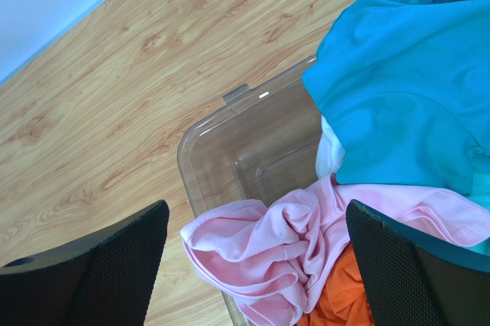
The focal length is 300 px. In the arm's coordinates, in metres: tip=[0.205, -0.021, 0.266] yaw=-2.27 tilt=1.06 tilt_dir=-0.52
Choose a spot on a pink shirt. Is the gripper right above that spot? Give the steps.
Pink shirt: pixel (264, 250)
Spot straight below the gripper: (308, 204)
Offset right in the image ≈ -0.041 m
Offset up in the image ≈ -0.044 m
Image right, in the arm's axes = (cos(yaw), sin(yaw)) = (cos(-2.27), sin(-2.27)) = (-0.644, -0.765)
Image up, in the arm's axes = (-sin(yaw), cos(yaw)) = (0.765, -0.644)
Move = offset right * image right + offset up * image up = -0.041 * (-0.644, -0.765) + (-0.044) * (0.765, -0.644) = (-0.007, 0.060) m
New position = tip + move = (0.205, -0.021) + (-0.007, 0.060) = (0.198, 0.039) m
Length of the move = sqrt((-0.007)^2 + 0.060^2) = 0.060 m
Lined up (within 0.02 m)? 0.060 >= 0.02, so no
